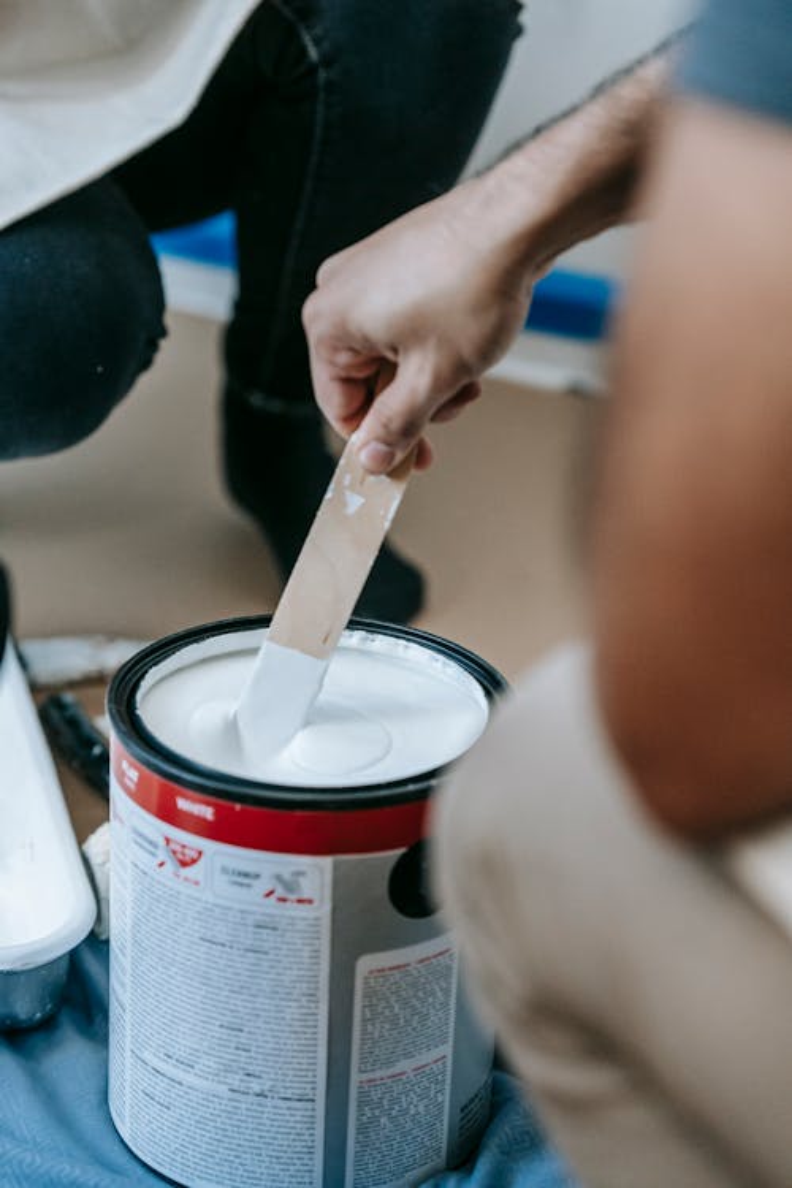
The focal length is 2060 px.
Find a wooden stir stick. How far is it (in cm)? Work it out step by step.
Pixel: (319, 602)
Edge pixels: (252, 757), (407, 456)
Size in the image = √((407 - 252)² + (757 - 456)²) = 339 px
Actual size ≈ 15.0 cm
Depth = focal length × actual size / size in the image = 2060 × 15.0 / 339 = 91.2 cm
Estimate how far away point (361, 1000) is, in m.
0.861
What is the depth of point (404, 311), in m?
0.894
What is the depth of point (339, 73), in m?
1.259
